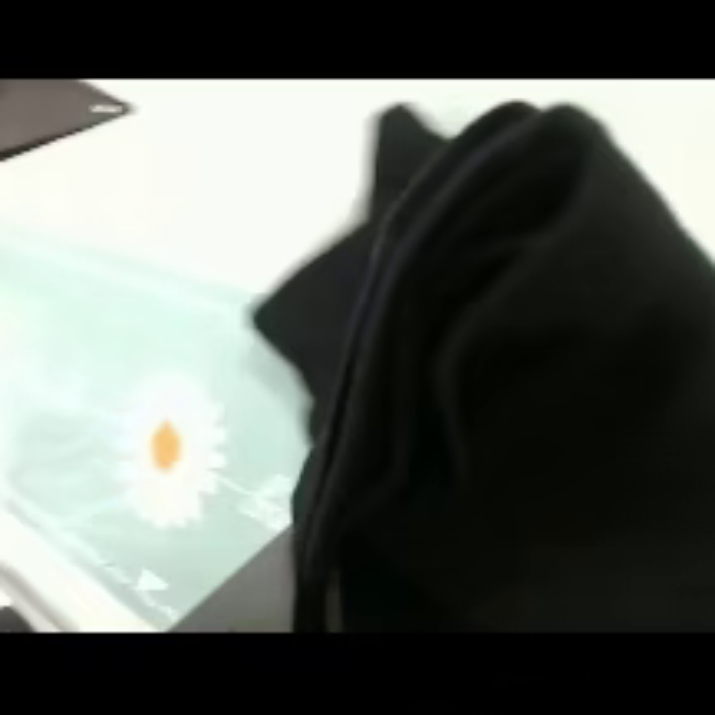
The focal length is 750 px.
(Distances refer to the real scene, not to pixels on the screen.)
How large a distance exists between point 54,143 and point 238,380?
0.358 m

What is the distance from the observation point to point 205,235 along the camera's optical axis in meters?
0.585

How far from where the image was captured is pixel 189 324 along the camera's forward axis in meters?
0.584

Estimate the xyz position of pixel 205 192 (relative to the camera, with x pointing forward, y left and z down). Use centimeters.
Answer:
(59.1, 11.8, -12.9)

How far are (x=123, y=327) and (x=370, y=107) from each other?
0.921 feet

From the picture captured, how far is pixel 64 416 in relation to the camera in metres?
0.666

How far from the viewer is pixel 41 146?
74.4 centimetres

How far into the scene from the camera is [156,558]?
572 millimetres

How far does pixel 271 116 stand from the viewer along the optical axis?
0.557 m

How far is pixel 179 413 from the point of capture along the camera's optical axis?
57.8 cm

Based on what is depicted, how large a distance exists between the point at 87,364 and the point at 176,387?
0.401ft

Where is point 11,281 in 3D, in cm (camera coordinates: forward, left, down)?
(74.9, 34.9, -7.7)

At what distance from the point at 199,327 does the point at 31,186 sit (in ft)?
1.000

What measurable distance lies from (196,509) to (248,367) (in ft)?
0.379

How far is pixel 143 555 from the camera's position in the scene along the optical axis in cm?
58.0

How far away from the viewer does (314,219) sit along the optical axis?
1.701ft

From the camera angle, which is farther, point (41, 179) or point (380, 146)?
point (41, 179)

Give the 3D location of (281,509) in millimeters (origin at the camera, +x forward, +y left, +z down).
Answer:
(505, 51, 103)

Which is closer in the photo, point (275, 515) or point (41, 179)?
point (275, 515)

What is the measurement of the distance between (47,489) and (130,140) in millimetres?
320
